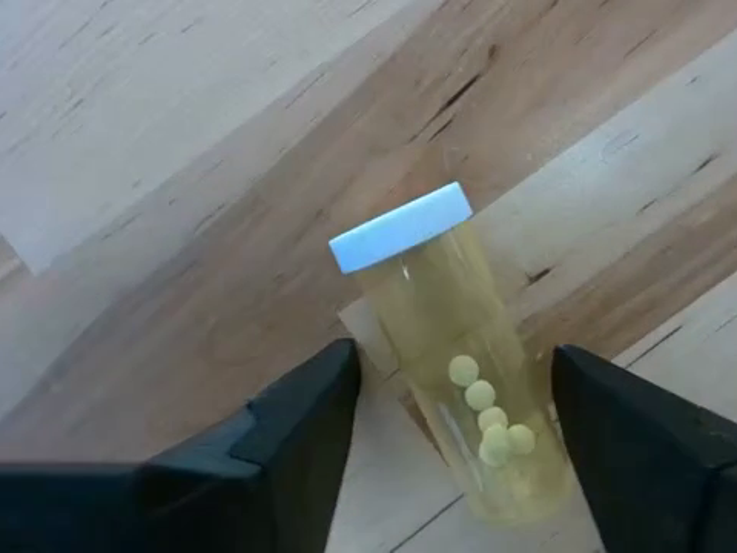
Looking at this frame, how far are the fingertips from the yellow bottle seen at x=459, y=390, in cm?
1.7
